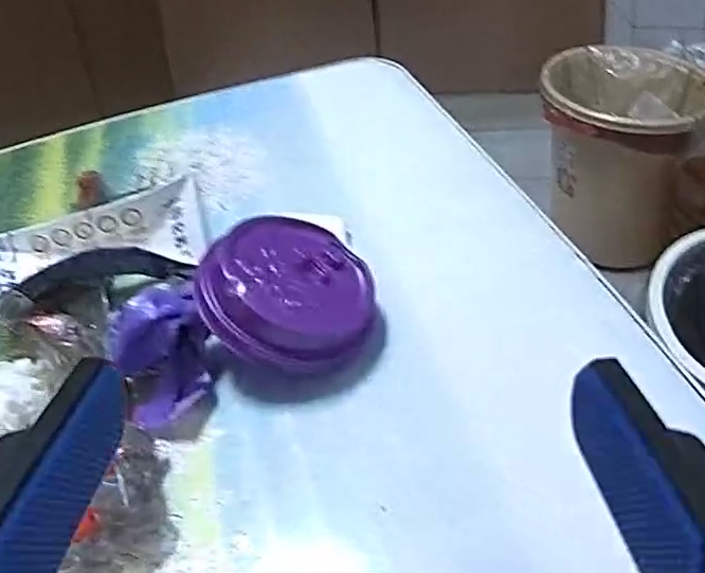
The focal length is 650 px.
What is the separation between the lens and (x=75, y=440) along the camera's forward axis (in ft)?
0.312

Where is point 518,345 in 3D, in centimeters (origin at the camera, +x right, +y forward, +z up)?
(7.4, 28.7, -2.8)

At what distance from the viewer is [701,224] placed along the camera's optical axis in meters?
0.736

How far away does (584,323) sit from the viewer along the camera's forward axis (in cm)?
29.1

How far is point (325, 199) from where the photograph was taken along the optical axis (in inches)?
15.31

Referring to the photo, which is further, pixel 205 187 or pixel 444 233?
pixel 205 187

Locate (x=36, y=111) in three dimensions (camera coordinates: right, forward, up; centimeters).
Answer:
(-45.8, 83.7, 23.9)

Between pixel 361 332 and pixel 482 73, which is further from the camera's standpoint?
pixel 482 73

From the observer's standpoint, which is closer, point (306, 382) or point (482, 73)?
point (306, 382)

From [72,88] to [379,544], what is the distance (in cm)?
92.6

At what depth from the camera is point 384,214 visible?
37.0 centimetres

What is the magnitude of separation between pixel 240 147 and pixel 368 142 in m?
0.092

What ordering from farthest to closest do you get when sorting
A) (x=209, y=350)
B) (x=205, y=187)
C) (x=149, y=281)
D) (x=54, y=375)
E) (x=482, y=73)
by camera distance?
(x=482, y=73) → (x=205, y=187) → (x=149, y=281) → (x=209, y=350) → (x=54, y=375)

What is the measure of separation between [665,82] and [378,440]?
0.875 metres

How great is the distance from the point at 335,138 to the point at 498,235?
153 millimetres

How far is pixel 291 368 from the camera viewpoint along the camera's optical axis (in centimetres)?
27.1

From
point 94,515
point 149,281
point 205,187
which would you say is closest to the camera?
point 94,515

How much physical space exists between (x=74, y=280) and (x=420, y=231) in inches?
7.38

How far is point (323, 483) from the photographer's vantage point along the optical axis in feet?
0.807

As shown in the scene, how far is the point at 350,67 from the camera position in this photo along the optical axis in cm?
52.6

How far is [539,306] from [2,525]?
0.875 ft

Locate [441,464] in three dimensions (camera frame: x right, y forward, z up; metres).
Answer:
(0.034, 0.247, -0.070)

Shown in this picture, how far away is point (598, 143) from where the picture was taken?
0.815 metres
